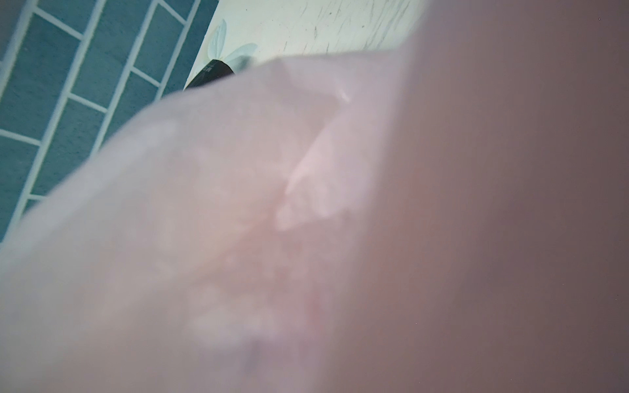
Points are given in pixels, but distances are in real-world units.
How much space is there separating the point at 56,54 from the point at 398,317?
39.6 cm

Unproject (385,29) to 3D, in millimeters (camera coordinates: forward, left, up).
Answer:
(153, -45, 113)

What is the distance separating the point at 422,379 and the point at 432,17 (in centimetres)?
17.8

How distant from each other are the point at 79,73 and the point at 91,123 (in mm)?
53

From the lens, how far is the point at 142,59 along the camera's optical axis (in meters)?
0.284

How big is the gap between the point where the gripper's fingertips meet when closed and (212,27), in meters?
0.360

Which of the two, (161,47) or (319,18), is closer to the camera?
(319,18)

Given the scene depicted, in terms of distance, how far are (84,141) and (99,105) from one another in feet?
0.155

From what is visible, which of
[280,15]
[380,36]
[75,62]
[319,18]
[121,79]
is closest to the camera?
[380,36]

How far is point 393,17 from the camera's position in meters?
0.152

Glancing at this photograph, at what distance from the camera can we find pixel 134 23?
0.267 metres

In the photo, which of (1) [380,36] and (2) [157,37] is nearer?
(1) [380,36]

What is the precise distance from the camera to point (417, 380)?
67 millimetres

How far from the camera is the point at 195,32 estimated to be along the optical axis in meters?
0.315

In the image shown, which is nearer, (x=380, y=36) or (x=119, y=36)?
(x=380, y=36)

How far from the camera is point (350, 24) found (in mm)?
170

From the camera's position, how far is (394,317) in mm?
83

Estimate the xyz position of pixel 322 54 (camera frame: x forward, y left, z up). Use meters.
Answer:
(0.177, -0.003, 0.112)

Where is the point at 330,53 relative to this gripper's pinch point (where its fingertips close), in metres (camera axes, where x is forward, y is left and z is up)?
(0.079, -0.010, 0.162)

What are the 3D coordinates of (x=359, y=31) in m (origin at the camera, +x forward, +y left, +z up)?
(0.164, -0.030, 0.120)

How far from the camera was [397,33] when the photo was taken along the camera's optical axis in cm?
14.8

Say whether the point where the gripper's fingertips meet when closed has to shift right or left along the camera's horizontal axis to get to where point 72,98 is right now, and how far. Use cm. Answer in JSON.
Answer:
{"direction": "left", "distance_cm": 28.8}

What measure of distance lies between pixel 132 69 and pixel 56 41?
6.1cm

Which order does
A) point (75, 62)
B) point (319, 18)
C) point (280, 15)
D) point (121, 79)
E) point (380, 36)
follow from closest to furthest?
point (380, 36)
point (319, 18)
point (280, 15)
point (75, 62)
point (121, 79)

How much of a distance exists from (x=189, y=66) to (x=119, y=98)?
3.88 inches

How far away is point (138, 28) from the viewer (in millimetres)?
272
